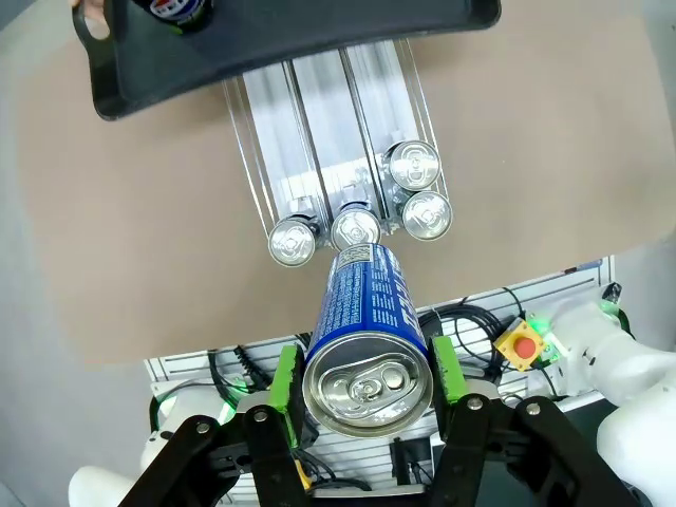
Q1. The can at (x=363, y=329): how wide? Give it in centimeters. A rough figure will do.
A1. ~4 cm

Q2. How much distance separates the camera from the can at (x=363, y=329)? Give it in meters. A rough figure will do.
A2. ~0.13 m

